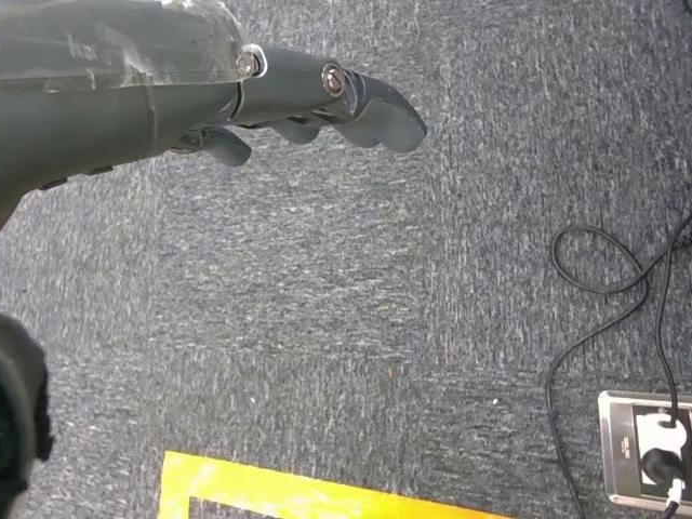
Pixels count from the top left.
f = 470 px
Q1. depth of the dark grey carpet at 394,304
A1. 53.8 centimeters

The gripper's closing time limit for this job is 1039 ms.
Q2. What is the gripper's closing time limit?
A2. 1039 ms

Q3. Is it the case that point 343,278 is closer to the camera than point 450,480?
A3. nope

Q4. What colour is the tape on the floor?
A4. The tape is yellow-orange.

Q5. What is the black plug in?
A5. The black plug is in the floor socket.

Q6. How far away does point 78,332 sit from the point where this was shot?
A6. 67.5 centimeters

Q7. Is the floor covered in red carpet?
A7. No, the carpet is grey.

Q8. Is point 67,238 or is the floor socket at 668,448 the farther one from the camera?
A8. point 67,238

